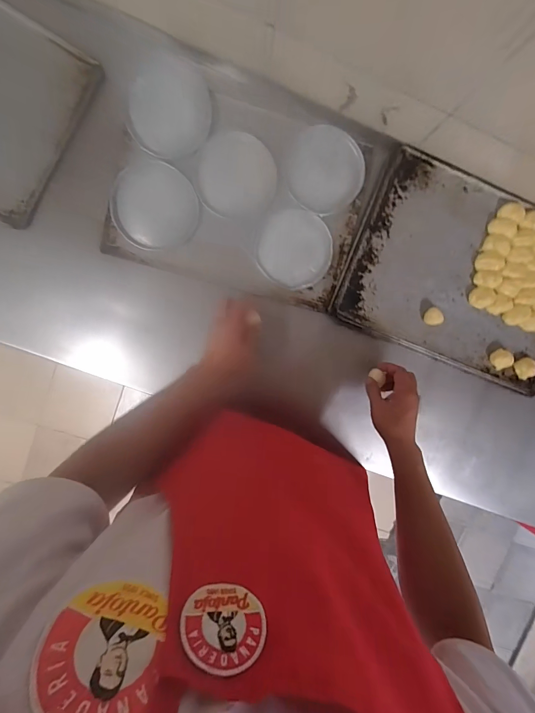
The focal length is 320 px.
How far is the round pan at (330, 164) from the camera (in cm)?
59.5
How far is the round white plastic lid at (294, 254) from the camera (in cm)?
61.8
